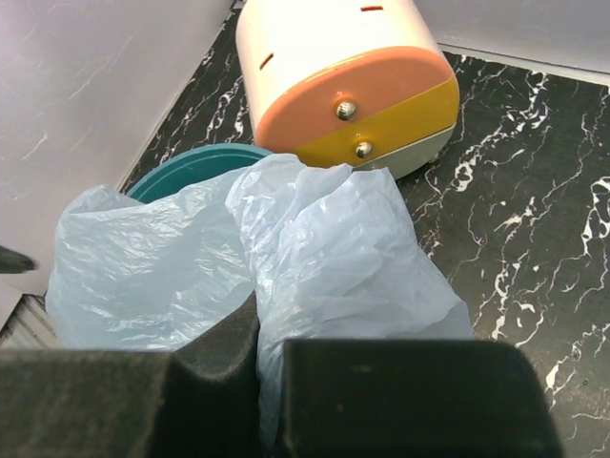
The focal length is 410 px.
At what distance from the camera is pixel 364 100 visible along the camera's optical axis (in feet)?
1.361

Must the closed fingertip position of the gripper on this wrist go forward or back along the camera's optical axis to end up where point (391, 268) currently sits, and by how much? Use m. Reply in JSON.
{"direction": "back", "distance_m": 0.049}

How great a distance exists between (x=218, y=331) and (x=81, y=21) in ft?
2.540

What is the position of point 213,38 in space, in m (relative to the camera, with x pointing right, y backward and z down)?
(-0.189, -0.844, -0.389)

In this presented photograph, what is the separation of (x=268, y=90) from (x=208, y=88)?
43.3 cm

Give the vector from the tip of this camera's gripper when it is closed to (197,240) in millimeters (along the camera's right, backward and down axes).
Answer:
(-35, -21, -14)

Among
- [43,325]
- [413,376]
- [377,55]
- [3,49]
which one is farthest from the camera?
[43,325]

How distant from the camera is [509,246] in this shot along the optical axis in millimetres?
510

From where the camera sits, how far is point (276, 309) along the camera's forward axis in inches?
3.74

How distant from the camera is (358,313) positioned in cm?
9.3

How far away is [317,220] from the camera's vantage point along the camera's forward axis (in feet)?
0.359

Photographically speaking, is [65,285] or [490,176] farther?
[490,176]

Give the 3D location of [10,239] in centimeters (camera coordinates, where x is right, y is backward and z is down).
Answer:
(-52.8, -72.6, 1.8)

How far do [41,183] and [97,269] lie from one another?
2.243 ft

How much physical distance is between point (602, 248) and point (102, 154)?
82.5 centimetres

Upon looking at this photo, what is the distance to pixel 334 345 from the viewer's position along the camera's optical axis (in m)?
0.035

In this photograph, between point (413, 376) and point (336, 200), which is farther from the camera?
point (336, 200)

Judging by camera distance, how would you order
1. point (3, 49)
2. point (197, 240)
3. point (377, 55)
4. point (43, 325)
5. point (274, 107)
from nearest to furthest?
point (197, 240) < point (377, 55) < point (274, 107) < point (3, 49) < point (43, 325)

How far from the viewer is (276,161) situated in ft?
0.449

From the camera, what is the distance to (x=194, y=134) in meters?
0.771

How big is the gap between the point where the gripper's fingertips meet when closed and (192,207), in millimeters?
53

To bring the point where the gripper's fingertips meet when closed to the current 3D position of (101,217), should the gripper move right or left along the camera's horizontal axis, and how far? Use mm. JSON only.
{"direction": "left", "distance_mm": 81}

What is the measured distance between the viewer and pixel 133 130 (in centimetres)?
83.3

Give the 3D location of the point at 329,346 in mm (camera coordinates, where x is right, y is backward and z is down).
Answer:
(2, -35, 10)

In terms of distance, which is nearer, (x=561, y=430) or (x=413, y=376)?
(x=413, y=376)

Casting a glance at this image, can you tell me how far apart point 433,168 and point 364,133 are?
0.548ft

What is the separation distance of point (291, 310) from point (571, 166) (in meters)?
0.547
